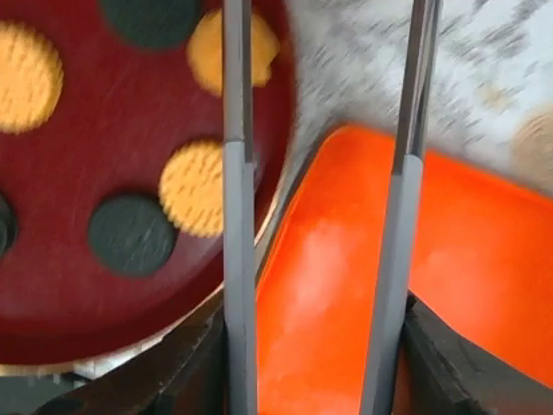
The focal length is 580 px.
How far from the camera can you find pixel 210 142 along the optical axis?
300 mm

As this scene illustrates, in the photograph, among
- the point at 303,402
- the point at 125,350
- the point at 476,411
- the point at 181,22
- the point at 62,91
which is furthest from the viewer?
the point at 303,402

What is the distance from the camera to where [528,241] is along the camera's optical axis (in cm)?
31.5

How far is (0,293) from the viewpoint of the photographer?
13.04 inches

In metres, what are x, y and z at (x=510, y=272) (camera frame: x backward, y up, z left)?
(-0.320, -0.037, -0.134)

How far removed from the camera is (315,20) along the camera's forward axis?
0.288 m

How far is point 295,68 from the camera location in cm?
27.4

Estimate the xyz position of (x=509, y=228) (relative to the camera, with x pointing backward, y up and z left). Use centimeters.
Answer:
(-31.3, -1.2, -13.0)

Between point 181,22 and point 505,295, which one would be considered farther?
point 505,295

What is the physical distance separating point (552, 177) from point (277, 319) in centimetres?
17.2

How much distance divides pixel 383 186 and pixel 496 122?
0.068 m

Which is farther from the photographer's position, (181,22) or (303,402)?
(303,402)

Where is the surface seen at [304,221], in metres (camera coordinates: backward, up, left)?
(-0.315, -0.008, -0.016)

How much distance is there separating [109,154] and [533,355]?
26.9 cm

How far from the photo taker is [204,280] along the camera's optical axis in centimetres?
31.6

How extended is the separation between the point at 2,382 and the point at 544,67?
0.354 meters

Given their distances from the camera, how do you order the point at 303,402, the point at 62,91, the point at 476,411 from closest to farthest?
the point at 476,411, the point at 62,91, the point at 303,402

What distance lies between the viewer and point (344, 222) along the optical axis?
315mm

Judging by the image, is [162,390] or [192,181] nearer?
[162,390]

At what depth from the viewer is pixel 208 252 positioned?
31.6cm

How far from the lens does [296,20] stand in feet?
0.945

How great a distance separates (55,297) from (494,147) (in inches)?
10.02

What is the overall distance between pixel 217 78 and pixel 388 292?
0.638 feet
